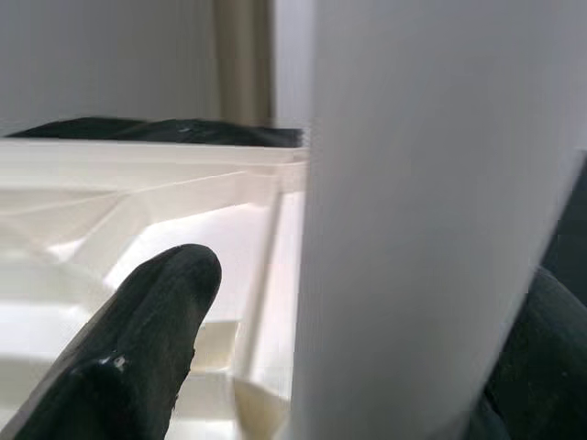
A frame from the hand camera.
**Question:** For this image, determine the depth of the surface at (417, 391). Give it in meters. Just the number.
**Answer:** 0.062

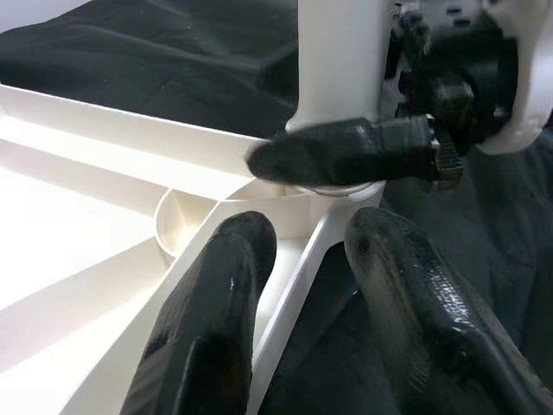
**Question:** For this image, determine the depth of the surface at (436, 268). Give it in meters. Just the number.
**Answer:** 0.063

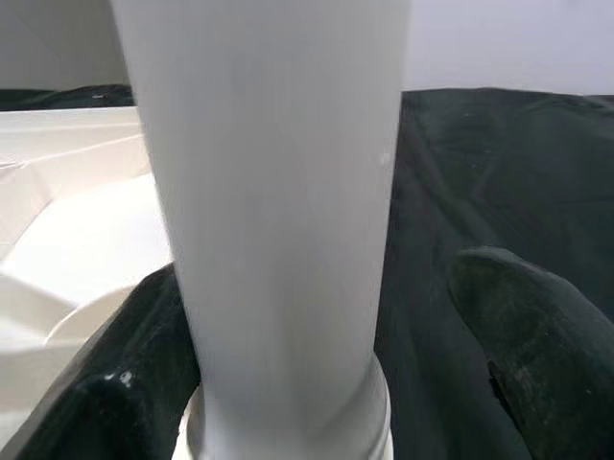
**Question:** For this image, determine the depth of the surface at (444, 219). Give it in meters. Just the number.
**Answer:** 0.230

